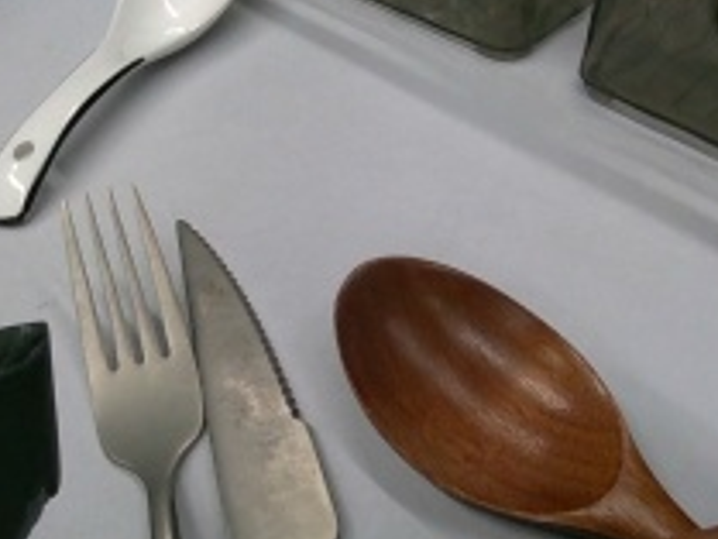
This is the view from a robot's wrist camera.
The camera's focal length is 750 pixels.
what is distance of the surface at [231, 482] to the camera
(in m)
Roughly 0.145 metres.
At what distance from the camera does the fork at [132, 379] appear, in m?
Depth: 0.162 metres.
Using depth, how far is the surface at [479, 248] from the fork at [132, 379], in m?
Best guess: 0.088 metres.
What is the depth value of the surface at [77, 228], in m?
Somewhere near 0.197 metres.
